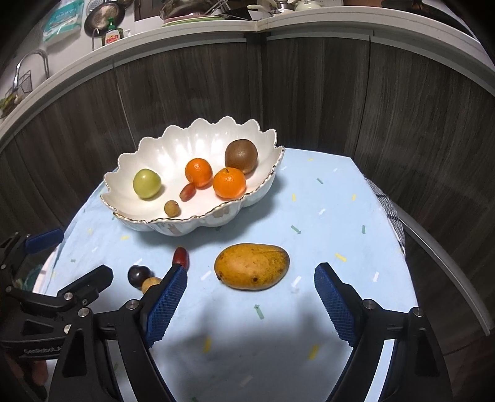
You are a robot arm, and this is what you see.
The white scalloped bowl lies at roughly 27.9cm from the camera.
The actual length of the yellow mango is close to 7.3cm.
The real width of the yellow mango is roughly 4.6cm.
